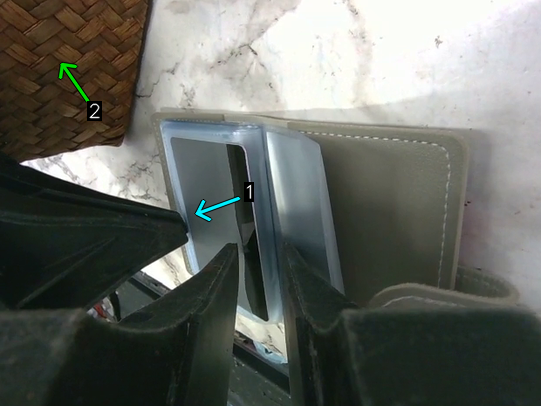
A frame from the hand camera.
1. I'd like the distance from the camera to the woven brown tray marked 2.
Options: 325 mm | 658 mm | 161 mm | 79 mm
161 mm
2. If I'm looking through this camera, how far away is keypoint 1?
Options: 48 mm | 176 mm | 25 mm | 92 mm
176 mm
